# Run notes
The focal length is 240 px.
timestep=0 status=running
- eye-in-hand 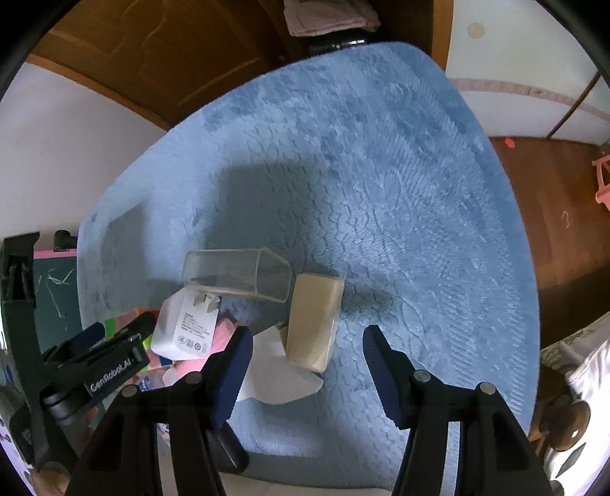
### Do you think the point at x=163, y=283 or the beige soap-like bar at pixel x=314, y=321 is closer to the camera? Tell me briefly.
The beige soap-like bar at pixel x=314, y=321 is the nearer one.

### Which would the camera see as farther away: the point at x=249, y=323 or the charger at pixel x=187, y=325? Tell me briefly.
The point at x=249, y=323 sits farther back.

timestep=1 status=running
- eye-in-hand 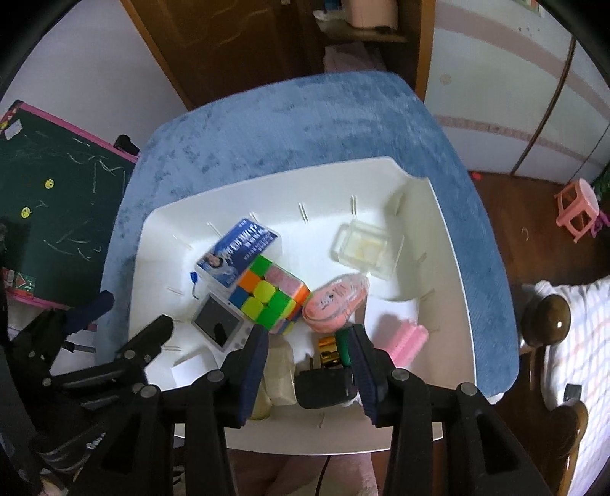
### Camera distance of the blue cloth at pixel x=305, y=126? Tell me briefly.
The depth is 336 millimeters.

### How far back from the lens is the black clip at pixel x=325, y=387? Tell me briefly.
Maybe 179 millimeters.

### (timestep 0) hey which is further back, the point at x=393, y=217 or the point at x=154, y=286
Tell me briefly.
The point at x=154, y=286, it's more distant.

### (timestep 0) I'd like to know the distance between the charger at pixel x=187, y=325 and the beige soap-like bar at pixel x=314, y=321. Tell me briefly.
It's about 86 millimeters.

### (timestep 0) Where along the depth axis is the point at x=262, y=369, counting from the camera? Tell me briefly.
I'd say 146 millimeters.

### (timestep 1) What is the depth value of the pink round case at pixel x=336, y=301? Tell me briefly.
211 millimeters from the camera.

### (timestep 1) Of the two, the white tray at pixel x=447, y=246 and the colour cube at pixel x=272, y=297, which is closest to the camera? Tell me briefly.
Pretty sure it's the white tray.

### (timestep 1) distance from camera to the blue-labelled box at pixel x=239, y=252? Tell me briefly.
227 millimeters, roughly.

